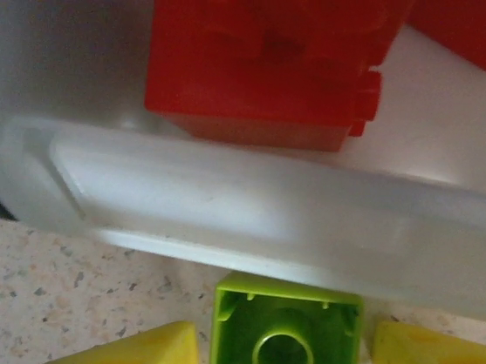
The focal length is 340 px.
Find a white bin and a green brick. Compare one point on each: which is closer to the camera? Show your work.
White bin: at (305, 218), depth ≈ 5.4 cm
Green brick: at (284, 322), depth ≈ 7.6 cm
Compare the depths: 5.4 < 7.6
Closer: white bin
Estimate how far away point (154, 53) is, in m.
0.061
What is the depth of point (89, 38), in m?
0.062
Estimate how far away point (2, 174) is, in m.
0.055
